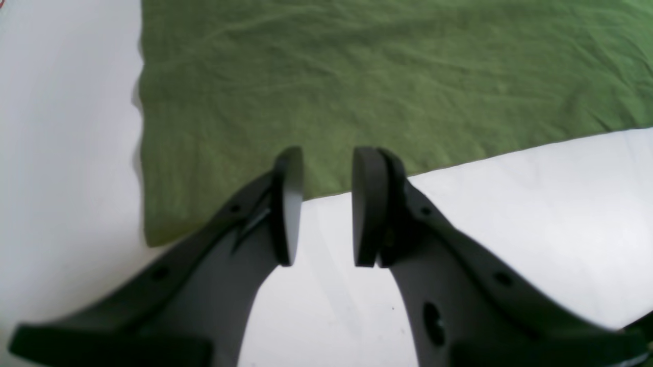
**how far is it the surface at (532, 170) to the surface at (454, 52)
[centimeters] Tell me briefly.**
Looks like 10.3 cm.

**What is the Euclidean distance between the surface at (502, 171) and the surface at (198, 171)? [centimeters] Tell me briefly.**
Approximately 20.2 cm.

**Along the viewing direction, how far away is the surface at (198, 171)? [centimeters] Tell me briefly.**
18.9 cm from the camera.

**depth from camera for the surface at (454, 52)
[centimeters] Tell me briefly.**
Roughly 20.9 cm from the viewpoint.

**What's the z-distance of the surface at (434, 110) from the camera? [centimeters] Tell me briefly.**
Roughly 19.5 cm from the viewpoint.

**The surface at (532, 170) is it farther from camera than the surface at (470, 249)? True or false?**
True

